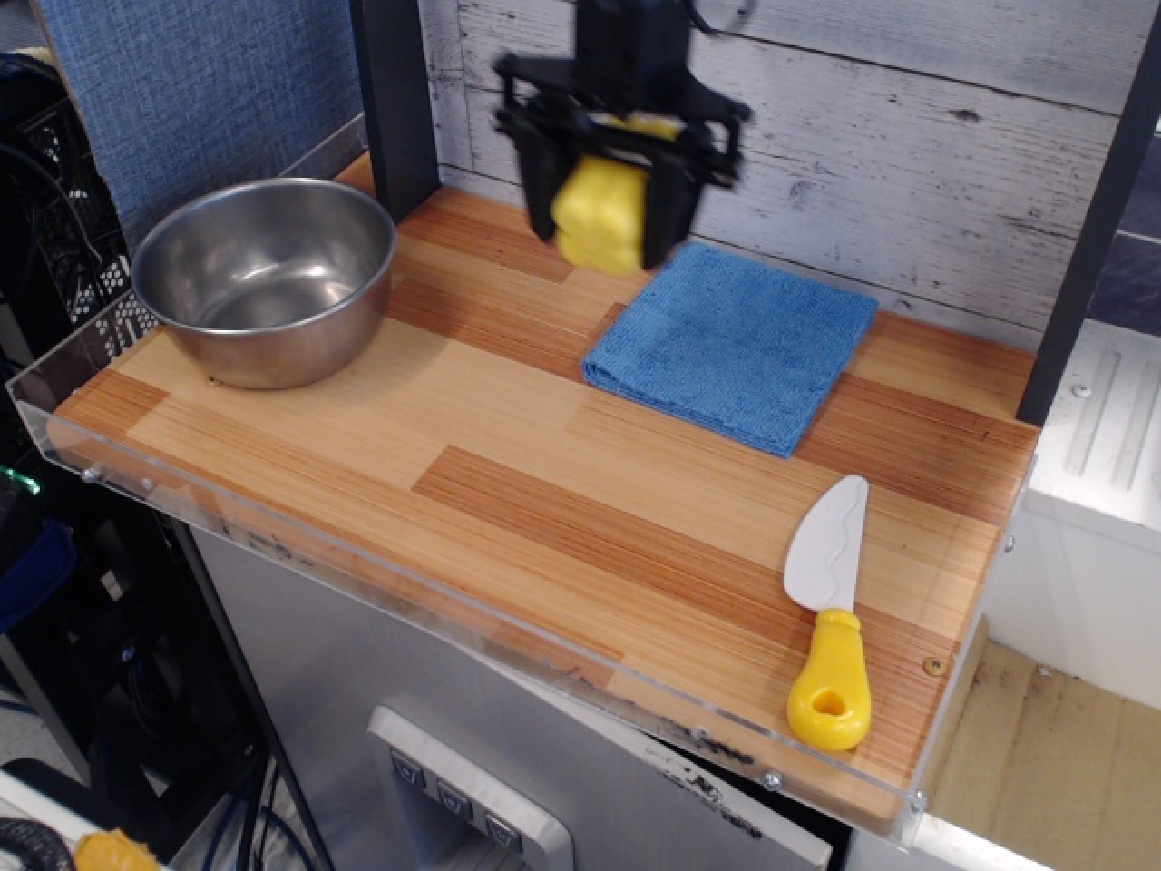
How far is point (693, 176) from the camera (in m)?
0.406
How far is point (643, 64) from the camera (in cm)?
38.6
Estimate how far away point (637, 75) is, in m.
0.388
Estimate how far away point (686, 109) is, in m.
0.393
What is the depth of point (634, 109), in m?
0.397
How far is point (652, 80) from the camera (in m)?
0.397
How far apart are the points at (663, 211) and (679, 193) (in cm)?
1.1
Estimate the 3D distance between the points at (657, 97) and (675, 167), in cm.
2.7
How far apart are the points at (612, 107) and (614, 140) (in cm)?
1.9
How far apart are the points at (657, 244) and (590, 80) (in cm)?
6.6
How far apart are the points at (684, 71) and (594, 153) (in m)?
0.045
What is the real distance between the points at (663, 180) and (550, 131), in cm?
4.9
